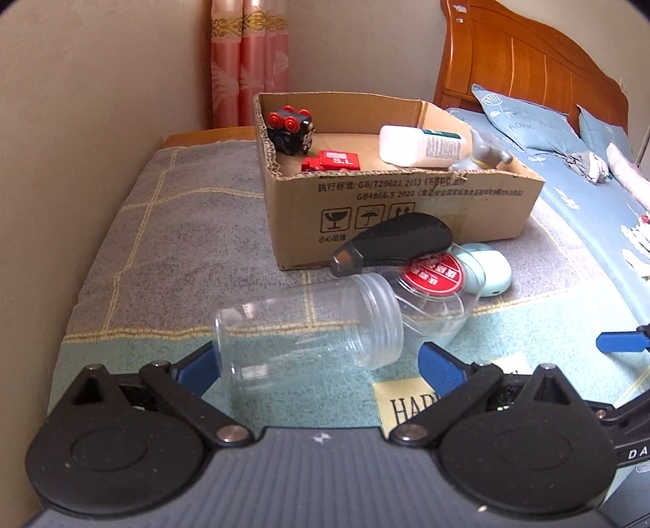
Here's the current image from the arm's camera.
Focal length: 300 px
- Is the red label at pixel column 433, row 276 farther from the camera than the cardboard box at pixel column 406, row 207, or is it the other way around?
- The cardboard box
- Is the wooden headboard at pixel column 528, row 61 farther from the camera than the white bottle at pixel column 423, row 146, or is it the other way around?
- The wooden headboard
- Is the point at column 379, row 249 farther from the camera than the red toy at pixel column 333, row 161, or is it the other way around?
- The red toy at pixel column 333, row 161
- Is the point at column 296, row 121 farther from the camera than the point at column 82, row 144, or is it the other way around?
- The point at column 296, row 121
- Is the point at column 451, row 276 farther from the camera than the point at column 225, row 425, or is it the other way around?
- The point at column 451, row 276
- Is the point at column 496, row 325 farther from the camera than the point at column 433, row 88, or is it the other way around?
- The point at column 433, row 88
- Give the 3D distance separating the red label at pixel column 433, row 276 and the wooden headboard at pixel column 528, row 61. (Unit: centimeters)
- 165.5 centimeters
